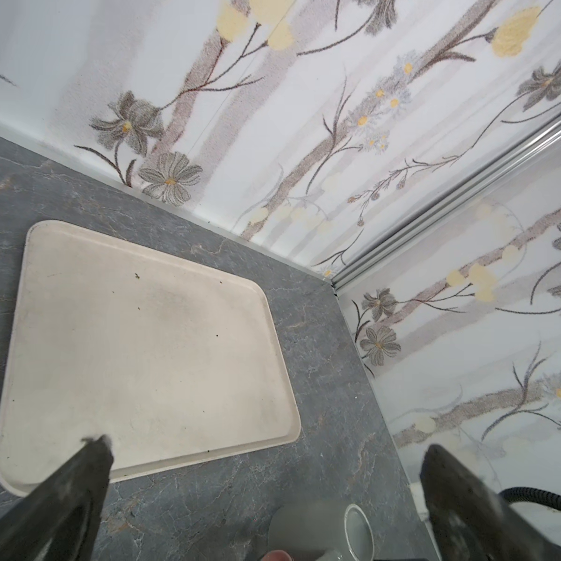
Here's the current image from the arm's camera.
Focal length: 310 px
By how much, and which way, is the grey mug off to the side of the gripper in mm? Right 62 millimetres.
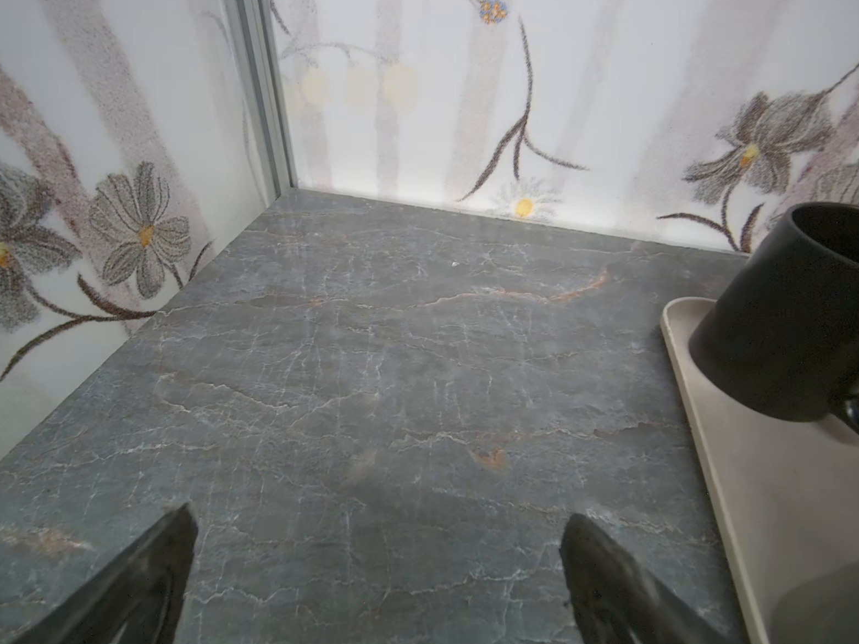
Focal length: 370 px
By how much, and which way, is the black mug off to the side of the gripper in mm? Right 233 millimetres.
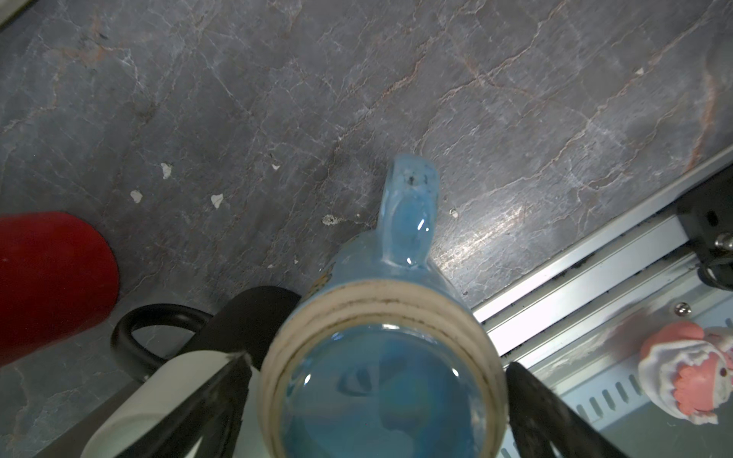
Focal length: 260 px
By how much, and which way, is the blue mug off to the side of the gripper in mm? Right 8 millimetres.
